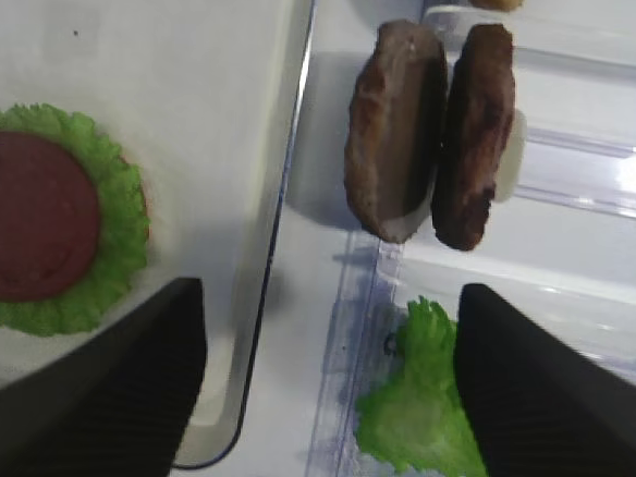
Horizontally, the meat patty at column 44, row 212 is offset from the gripper to the left.
The remaining forward travel before the fingers are even with the meat patty at column 44, row 212 is 5.4 inches.
